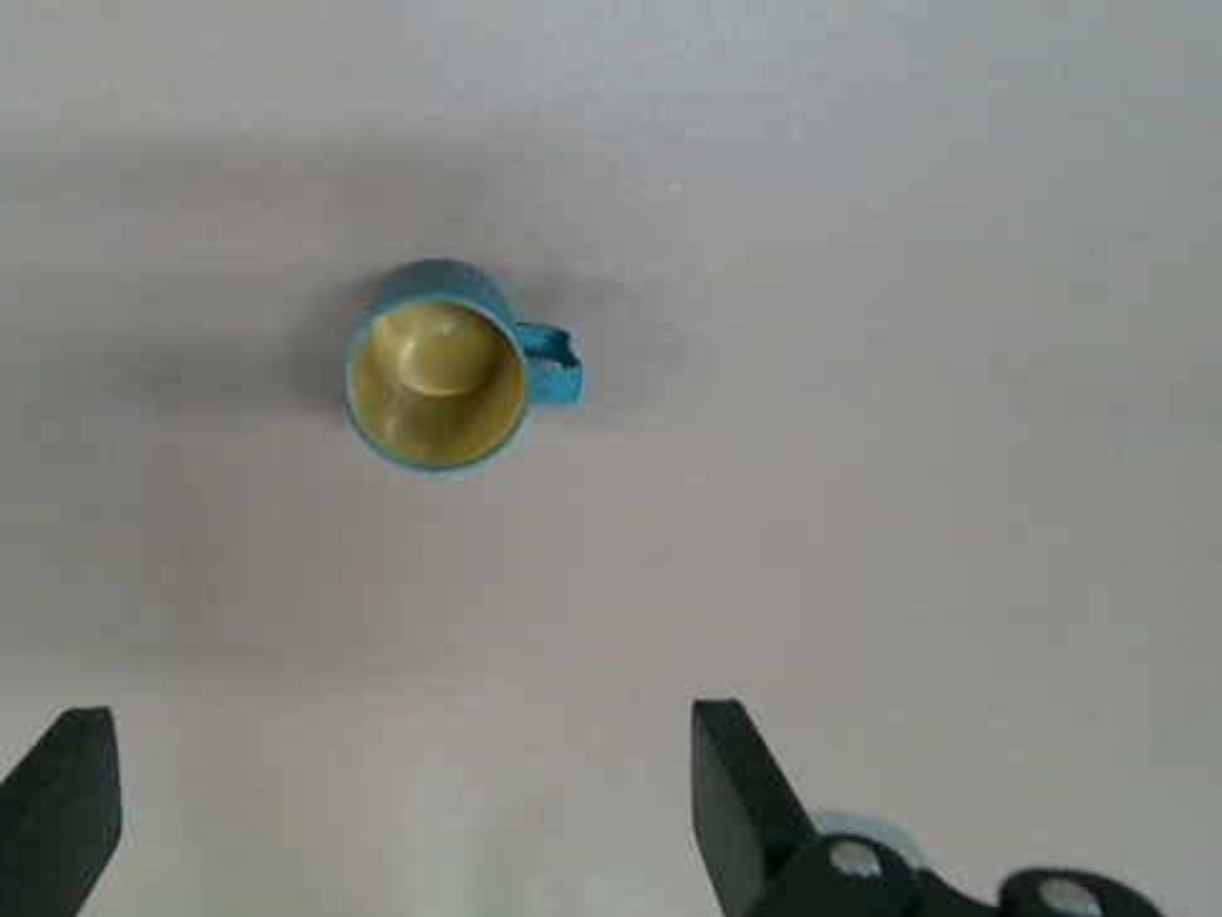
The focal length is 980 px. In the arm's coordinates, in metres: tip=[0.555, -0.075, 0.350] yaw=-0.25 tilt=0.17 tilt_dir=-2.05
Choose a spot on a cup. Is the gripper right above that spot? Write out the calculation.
Cup: at (444, 376)
Where the gripper would land: (467, 292)
Offset right in the picture: about -0.012 m
Offset up in the picture: about -0.042 m
Picture right, in the arm's axes = (cos(yaw), sin(yaw)) = (cos(-0.25), sin(-0.25)) = (0.969, -0.247)
Picture up, in the arm's axes = (-sin(yaw), cos(yaw)) = (0.247, 0.969)
Move = offset right * picture right + offset up * picture up = -0.012 * (0.969, -0.247) + (-0.042) * (0.247, 0.969) = (-0.022, -0.038) m
Goal = tip + move = (0.555, -0.075) + (-0.022, -0.038) = (0.533, -0.113) m
Distance to move = sqrt((-0.022)^2 + (-0.038)^2) = 0.044 m
Lined up (within 0.02 m)? 0.044 >= 0.02, so no
